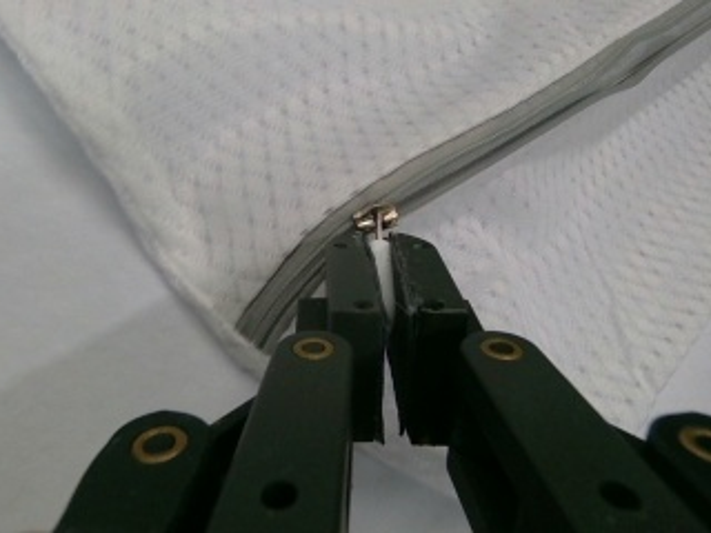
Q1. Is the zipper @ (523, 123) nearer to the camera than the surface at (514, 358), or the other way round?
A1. surface at (514, 358)

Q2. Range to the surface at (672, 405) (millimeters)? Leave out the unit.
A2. 155

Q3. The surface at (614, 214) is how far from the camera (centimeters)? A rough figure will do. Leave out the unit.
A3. 18

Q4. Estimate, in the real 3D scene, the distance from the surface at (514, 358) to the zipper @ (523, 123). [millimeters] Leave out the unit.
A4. 115

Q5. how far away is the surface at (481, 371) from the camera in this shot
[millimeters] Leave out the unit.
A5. 68

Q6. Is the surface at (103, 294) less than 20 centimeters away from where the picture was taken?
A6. Yes.

